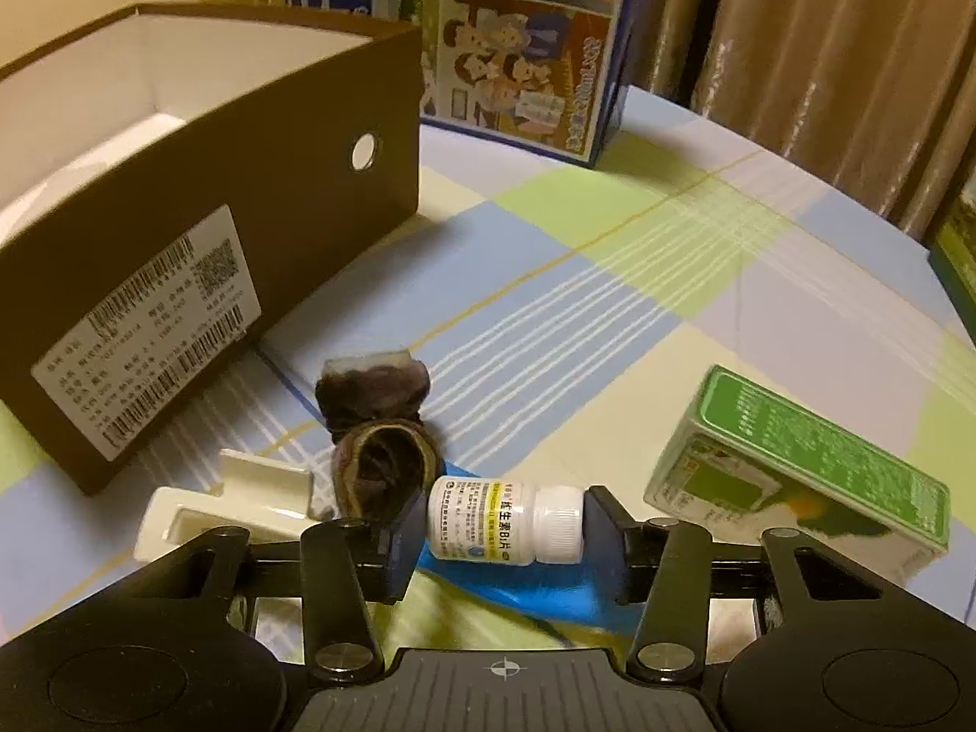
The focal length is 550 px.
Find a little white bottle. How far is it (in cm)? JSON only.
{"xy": [478, 519], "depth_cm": 13.7}
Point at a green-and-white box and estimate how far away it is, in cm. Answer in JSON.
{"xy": [748, 463], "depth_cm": 17.0}
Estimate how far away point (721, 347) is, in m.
0.274
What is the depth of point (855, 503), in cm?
15.5
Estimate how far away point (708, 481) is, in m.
0.184
